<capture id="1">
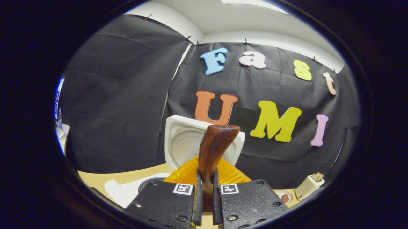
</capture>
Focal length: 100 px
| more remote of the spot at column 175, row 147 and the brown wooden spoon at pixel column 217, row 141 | spot at column 175, row 147 |
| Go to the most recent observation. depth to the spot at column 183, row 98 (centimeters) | 84.0 |
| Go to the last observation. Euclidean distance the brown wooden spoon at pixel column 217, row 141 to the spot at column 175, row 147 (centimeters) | 27.1 |
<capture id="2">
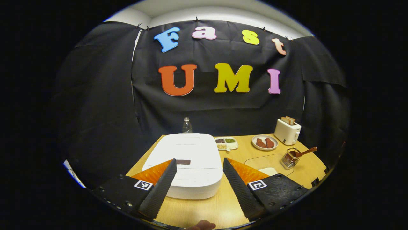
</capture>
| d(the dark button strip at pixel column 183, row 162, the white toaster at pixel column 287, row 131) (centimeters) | 65.6 |
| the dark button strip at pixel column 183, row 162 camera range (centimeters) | 23.4 |
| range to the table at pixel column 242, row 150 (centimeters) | 55.2 |
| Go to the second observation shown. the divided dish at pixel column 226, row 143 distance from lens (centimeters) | 61.6 |
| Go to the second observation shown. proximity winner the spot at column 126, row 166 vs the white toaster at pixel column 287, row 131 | white toaster at pixel column 287, row 131 |
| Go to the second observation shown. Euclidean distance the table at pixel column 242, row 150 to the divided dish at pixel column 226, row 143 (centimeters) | 11.4 |
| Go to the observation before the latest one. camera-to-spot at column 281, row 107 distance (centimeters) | 60.5 |
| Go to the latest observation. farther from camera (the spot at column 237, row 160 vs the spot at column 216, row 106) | spot at column 216, row 106 |
